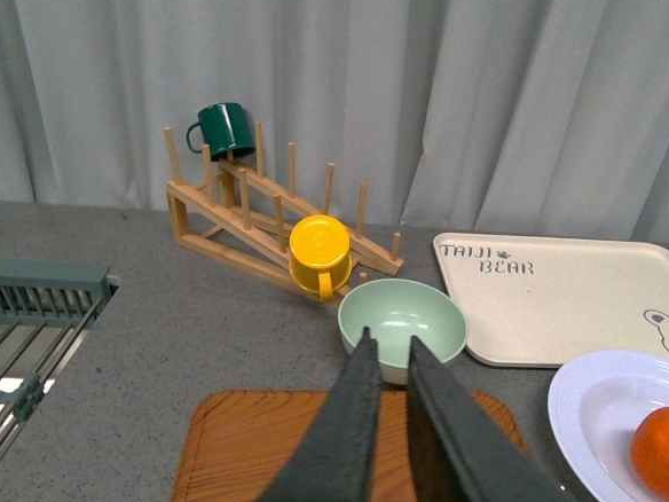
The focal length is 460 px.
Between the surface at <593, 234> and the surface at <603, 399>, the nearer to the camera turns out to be the surface at <603, 399>.
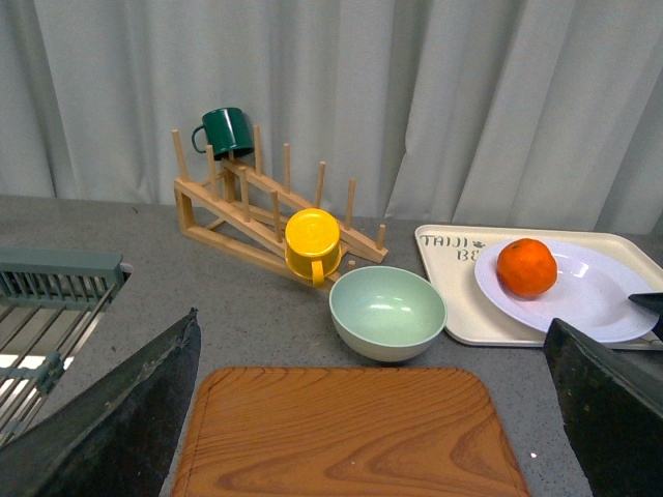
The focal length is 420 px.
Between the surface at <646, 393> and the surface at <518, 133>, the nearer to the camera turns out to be the surface at <646, 393>.
